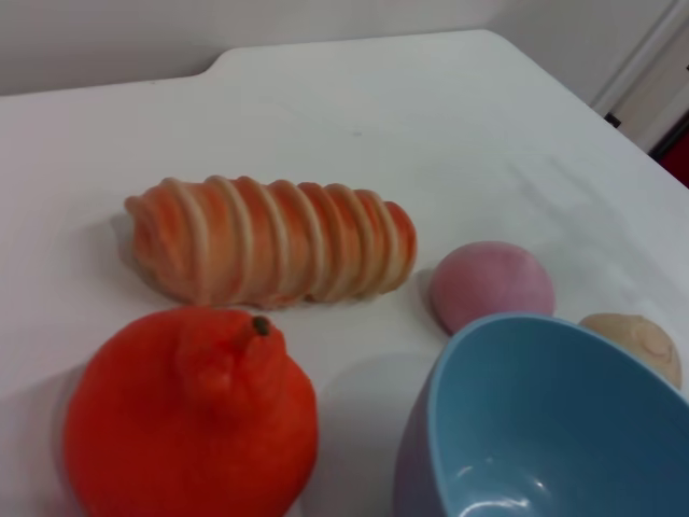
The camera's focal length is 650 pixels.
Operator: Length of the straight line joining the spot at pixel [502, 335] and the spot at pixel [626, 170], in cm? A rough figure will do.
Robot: Straight line: 42 cm.
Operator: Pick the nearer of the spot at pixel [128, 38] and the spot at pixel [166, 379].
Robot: The spot at pixel [166, 379] is closer.
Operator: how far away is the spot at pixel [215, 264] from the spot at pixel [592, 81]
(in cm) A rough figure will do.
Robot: approx 106 cm
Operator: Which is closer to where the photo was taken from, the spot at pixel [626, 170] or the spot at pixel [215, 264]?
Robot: It's the spot at pixel [215, 264].
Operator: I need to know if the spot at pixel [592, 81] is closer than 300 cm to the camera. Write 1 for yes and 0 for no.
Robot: 1
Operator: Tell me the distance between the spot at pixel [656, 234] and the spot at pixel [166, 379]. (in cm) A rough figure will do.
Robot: Around 47 cm.
